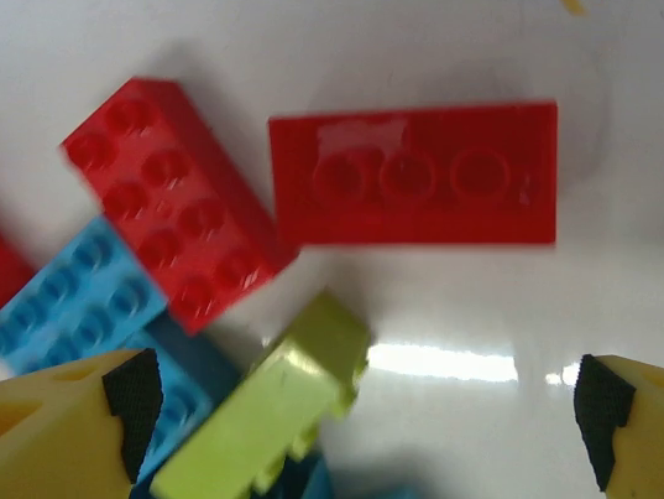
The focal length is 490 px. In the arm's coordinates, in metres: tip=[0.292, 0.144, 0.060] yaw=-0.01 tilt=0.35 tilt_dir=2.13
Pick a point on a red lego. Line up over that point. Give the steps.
Red lego: pixel (413, 173)
Where the gripper would land: (399, 292)
Error right in the picture ~ 0.006 m
Error up in the picture ~ 0.036 m
Picture right, in the arm's axes = (cos(yaw), sin(yaw)) = (cos(-0.01), sin(-0.01)) = (1.000, -0.010)
Picture up, in the arm's axes = (-sin(yaw), cos(yaw)) = (0.010, 1.000)
Move = error right * picture right + error up * picture up = 0.006 * (1.000, -0.010) + 0.036 * (0.010, 1.000) = (0.006, 0.036) m
Goal = tip + move = (0.292, 0.144) + (0.006, 0.036) = (0.298, 0.180) m
Distance to move = sqrt(0.006**2 + 0.036**2) = 0.036 m
Lined up before moving (within 0.02 m)? 0.036 >= 0.02, so no
